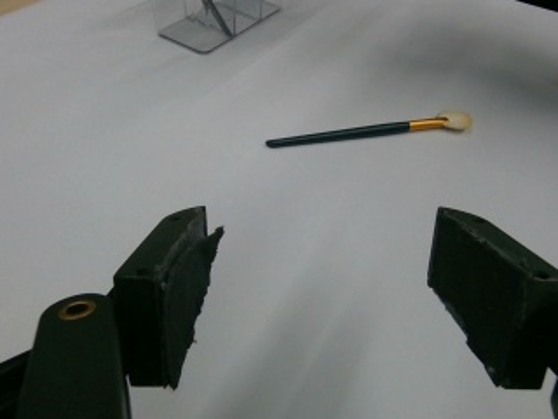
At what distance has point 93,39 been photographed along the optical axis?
33.4 centimetres

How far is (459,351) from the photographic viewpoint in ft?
0.598

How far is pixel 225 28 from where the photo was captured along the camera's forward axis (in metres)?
0.342

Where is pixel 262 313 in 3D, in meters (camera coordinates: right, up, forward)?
(-0.008, -0.052, 0.188)

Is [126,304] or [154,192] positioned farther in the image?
[154,192]

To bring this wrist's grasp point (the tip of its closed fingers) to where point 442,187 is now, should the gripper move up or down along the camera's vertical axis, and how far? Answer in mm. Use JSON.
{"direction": "up", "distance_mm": 22}

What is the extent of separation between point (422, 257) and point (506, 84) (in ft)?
0.732

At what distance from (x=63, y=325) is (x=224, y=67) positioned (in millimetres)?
292

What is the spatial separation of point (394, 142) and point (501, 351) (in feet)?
0.722

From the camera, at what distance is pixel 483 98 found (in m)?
0.321

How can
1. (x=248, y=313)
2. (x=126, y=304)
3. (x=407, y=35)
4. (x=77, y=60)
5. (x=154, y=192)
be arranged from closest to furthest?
1. (x=126, y=304)
2. (x=248, y=313)
3. (x=154, y=192)
4. (x=77, y=60)
5. (x=407, y=35)

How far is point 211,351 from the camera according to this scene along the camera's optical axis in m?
0.175

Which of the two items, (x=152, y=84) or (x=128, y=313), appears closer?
(x=128, y=313)

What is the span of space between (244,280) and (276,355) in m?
0.042

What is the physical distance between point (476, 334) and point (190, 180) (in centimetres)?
19.1

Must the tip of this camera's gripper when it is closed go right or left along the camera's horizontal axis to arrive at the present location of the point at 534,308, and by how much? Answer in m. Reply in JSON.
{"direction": "right", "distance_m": 0.035}

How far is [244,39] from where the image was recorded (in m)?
0.351

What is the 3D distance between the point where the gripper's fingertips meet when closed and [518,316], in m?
0.056

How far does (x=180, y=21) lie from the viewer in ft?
1.146

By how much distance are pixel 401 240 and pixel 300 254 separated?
0.062 m

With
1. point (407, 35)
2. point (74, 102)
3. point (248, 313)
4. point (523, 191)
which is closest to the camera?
point (248, 313)

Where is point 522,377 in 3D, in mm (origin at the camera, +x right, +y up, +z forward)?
(48, -33, 72)

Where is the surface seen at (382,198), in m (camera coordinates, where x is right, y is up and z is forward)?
(0.066, 0.007, 0.241)

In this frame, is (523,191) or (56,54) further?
(56,54)

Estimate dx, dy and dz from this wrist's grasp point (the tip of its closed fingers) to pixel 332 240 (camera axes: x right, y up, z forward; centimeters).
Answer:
(1.9, -1.0, 10.5)

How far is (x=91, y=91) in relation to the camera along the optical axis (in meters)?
0.288

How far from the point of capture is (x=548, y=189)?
0.847ft
